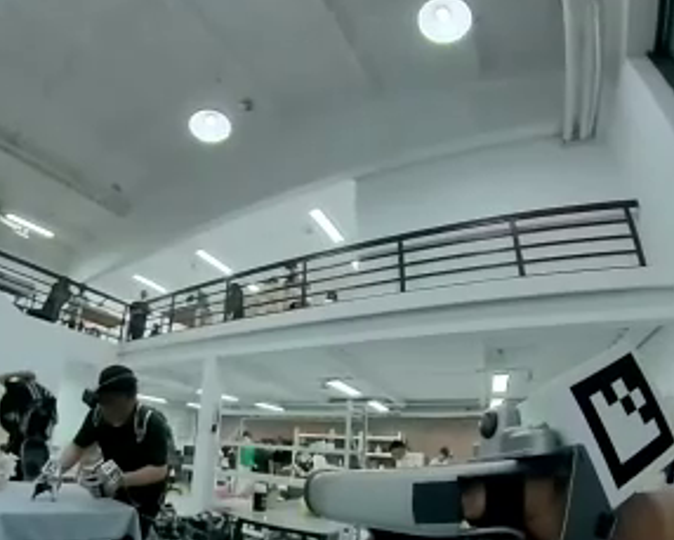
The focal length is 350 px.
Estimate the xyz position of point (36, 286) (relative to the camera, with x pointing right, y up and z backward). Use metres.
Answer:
(-6.550, 0.052, -6.290)

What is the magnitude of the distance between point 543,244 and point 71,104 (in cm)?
831.6

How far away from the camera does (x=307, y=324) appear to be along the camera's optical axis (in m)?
5.359

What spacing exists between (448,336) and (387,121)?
4140mm

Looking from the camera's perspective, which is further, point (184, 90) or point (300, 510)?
point (184, 90)

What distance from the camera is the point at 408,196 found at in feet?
20.684

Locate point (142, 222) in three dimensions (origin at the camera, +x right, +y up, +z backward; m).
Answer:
(-5.171, 1.531, -9.062)

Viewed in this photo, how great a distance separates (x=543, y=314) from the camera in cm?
422.2

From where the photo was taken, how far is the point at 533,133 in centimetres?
587.9

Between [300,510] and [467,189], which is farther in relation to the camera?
[467,189]

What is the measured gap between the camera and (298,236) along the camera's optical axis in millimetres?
9683

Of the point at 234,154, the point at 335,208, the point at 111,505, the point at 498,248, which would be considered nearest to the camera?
the point at 111,505

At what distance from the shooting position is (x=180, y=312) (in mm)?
7405

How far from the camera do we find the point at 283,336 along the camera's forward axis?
547.3cm

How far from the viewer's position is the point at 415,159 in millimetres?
6649

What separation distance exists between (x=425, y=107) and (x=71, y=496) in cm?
739.4

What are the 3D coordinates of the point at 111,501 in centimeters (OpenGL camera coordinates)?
(-141.6, -142.5, -163.4)

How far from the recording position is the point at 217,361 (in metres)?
6.060

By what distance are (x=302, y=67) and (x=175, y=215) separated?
16.097ft

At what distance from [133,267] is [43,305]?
161.88 inches

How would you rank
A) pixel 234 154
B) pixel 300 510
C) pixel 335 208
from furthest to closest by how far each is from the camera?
pixel 335 208
pixel 234 154
pixel 300 510

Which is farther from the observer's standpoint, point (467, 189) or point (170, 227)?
point (170, 227)

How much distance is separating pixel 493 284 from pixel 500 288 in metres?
0.107
